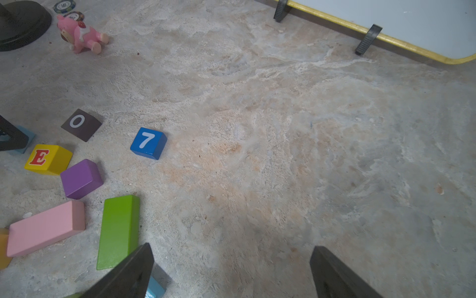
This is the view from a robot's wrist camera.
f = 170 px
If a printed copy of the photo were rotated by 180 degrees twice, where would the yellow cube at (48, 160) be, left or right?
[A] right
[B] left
B
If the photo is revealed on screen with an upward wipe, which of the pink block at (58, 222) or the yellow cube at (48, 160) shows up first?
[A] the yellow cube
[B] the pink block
B
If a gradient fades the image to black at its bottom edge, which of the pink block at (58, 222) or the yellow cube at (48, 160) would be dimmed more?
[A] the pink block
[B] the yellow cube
A
